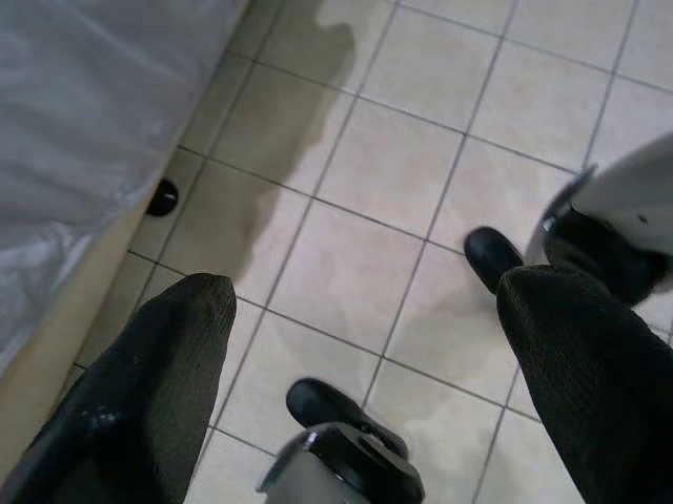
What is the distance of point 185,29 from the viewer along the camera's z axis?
1.282 feet

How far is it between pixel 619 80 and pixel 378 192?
1.437 ft

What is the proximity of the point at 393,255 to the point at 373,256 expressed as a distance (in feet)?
0.101

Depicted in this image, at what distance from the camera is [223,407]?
2.062 feet

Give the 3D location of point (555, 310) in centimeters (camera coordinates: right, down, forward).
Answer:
(4.0, 1.1, 7.7)

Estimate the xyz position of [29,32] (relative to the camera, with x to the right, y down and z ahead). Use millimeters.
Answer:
(-214, -152, 290)

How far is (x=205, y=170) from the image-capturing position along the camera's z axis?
2.194 ft

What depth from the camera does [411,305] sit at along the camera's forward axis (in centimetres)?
63.9

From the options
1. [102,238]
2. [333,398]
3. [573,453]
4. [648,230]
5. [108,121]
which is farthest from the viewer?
[333,398]

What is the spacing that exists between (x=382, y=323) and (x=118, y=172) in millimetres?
408

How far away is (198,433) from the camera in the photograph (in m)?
0.080

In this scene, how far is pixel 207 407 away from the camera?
0.088m

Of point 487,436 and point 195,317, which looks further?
point 487,436

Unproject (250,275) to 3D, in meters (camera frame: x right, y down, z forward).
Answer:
(-0.135, 0.038, 0.648)

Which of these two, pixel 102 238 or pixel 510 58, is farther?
pixel 510 58

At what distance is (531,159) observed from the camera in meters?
0.661

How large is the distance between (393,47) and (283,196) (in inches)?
12.18

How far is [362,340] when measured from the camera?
63.3 cm

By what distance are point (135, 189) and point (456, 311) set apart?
0.466m

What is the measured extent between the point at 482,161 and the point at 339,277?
0.956 ft

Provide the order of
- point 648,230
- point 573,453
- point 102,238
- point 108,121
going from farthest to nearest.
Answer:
point 102,238 → point 108,121 → point 648,230 → point 573,453

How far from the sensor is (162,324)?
0.070m

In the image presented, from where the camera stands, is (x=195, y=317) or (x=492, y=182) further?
(x=492, y=182)
